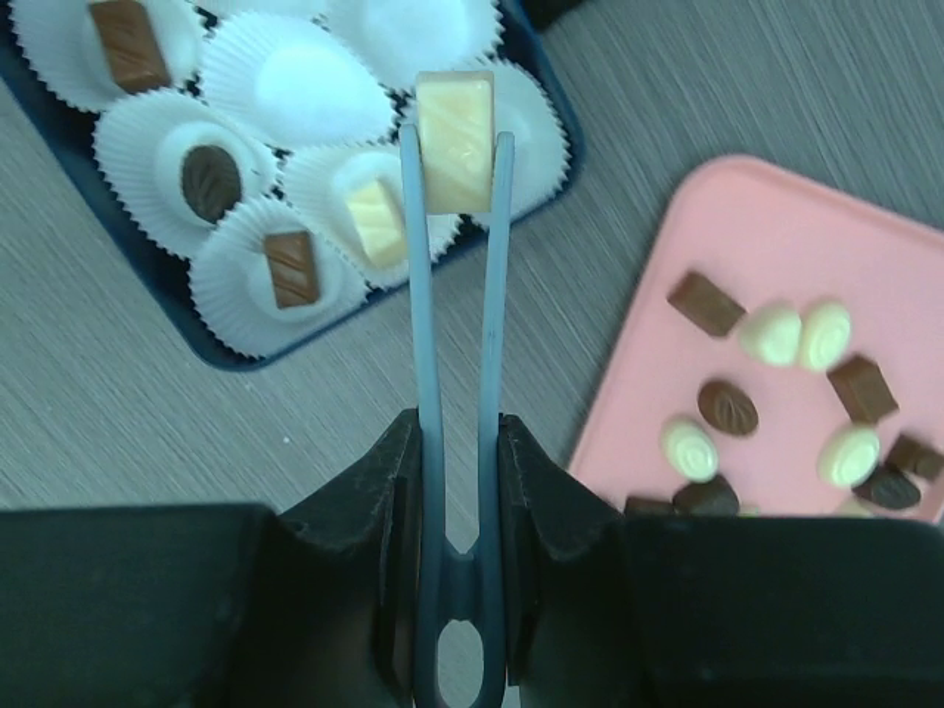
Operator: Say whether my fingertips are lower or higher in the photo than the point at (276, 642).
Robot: higher
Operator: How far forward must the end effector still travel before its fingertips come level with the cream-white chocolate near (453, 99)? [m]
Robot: 0.059
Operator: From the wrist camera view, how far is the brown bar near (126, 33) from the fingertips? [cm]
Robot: 23.3
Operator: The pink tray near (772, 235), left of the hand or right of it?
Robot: right
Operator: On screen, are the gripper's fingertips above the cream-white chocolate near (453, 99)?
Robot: no
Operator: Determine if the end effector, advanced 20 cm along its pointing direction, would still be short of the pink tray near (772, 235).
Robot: no
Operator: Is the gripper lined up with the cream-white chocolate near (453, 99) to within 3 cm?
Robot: no
